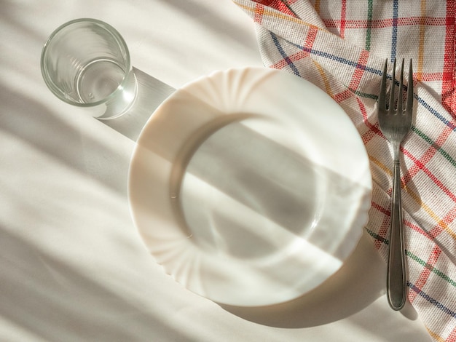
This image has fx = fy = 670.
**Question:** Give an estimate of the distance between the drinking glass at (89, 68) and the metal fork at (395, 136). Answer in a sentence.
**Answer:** That's roughly 10 inches.

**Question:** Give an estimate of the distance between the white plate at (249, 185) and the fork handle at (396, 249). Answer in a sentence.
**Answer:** That's roughly 5 inches.

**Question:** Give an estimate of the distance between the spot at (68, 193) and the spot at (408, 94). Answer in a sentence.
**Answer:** That's roughly 11 inches.

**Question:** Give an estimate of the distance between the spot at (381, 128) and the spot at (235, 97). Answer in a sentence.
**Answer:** That's roughly 5 inches.

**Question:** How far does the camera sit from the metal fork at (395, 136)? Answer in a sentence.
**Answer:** That's 20 inches.

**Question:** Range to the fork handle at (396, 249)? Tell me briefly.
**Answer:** 20 inches from the camera.

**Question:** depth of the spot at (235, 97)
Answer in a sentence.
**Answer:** The camera is 21 inches from the spot at (235, 97).

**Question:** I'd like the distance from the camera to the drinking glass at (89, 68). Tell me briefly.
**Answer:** Somewhere near 21 inches.

